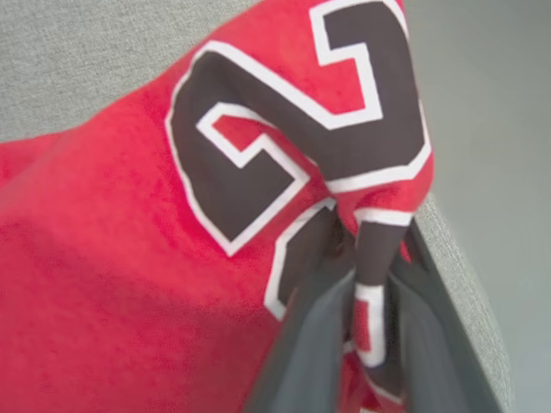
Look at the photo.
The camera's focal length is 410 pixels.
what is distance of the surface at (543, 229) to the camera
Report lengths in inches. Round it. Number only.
28
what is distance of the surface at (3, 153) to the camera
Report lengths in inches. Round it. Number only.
6
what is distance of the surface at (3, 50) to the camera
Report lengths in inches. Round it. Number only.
8
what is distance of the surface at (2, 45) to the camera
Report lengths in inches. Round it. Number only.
8
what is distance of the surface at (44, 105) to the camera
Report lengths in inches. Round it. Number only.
8
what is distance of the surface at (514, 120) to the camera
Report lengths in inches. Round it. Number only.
30
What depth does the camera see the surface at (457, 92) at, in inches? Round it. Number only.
30
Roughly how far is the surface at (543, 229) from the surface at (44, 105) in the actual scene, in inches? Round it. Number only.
32
